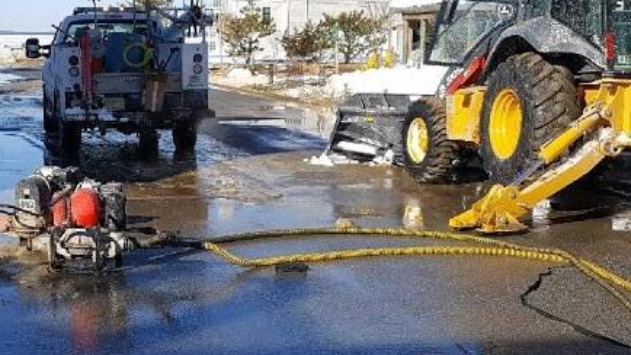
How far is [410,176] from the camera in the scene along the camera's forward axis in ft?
49.8

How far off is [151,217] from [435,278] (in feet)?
12.1

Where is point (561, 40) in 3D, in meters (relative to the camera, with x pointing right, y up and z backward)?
(2.39, 1.35, -11.47)

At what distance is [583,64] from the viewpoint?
1173cm

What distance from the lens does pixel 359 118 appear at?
16.9 m

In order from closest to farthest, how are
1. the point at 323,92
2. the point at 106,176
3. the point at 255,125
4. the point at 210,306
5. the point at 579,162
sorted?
1. the point at 210,306
2. the point at 579,162
3. the point at 106,176
4. the point at 255,125
5. the point at 323,92

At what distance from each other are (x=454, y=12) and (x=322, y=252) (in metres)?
4.96

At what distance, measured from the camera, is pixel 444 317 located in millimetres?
7905

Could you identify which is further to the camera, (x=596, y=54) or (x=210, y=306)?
(x=596, y=54)

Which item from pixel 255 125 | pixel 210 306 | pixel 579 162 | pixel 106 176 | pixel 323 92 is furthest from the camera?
pixel 323 92

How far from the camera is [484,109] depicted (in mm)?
12569

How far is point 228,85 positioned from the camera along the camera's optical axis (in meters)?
43.6

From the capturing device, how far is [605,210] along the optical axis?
42.1 feet

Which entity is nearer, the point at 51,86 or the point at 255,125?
the point at 51,86

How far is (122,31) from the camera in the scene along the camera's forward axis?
1683cm

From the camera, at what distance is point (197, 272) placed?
9.10 meters

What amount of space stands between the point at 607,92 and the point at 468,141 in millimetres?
2961

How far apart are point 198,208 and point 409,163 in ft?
12.1

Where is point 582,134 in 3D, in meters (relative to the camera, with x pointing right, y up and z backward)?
(2.46, 0.40, -10.90)

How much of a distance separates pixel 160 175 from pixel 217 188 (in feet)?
4.66

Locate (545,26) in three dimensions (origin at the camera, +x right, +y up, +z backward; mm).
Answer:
(2282, 1508, -11710)

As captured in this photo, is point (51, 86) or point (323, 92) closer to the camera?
point (51, 86)

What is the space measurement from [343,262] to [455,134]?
4383 mm
